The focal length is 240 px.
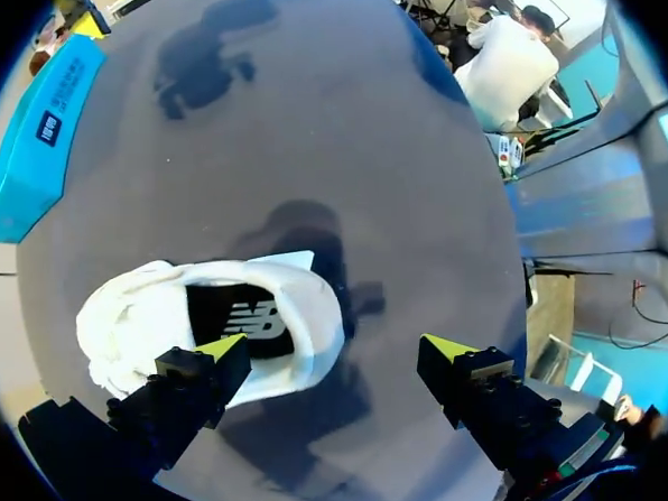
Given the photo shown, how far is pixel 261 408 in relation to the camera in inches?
7.76

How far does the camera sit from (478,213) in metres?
0.240

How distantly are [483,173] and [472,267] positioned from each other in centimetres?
12.2

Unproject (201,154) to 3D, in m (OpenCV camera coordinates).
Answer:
(-0.140, -0.101, 0.207)

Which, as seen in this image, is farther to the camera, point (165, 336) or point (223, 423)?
point (223, 423)

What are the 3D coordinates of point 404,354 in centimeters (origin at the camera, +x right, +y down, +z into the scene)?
(7.1, 10.7, 21.9)

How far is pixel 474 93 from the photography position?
2.672 ft

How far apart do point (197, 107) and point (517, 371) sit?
55.7 cm

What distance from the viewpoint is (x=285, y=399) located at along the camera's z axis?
20.1 centimetres

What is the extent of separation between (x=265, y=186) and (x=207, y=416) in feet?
0.641

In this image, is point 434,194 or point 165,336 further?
point 434,194

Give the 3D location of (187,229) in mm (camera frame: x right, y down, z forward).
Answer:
(-144, -21, 201)

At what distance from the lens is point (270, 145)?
0.711ft

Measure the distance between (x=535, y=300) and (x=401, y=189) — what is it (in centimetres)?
96.9

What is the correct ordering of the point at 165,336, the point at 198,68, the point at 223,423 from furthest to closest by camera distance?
the point at 198,68 → the point at 223,423 → the point at 165,336

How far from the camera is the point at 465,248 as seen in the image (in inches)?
9.25

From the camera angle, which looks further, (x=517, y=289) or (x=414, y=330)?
(x=517, y=289)

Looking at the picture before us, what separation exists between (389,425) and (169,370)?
0.249 meters

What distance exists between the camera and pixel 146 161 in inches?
7.76

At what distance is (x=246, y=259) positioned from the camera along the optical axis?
207 millimetres

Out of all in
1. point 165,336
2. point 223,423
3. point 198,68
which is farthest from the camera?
point 198,68

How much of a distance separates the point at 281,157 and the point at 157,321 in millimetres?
181

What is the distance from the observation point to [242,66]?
21.8 cm
